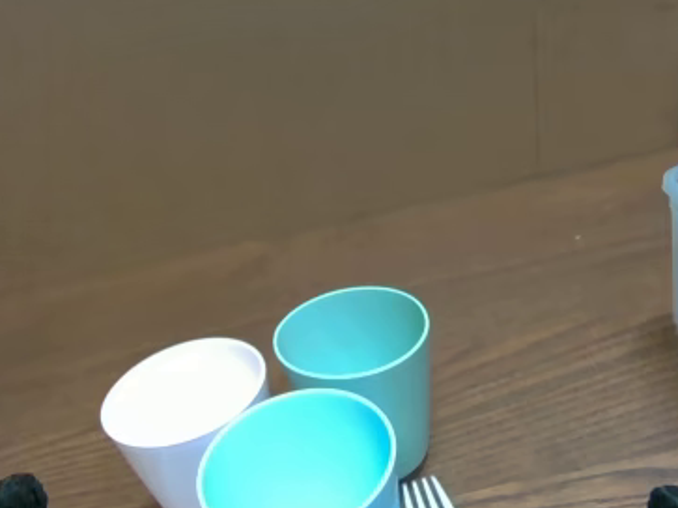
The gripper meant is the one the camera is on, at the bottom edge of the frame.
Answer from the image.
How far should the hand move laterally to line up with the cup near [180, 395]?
left by 8.4 cm
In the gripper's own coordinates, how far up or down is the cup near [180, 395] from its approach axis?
down by 10.7 cm
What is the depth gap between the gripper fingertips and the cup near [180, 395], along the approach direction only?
17.7 cm
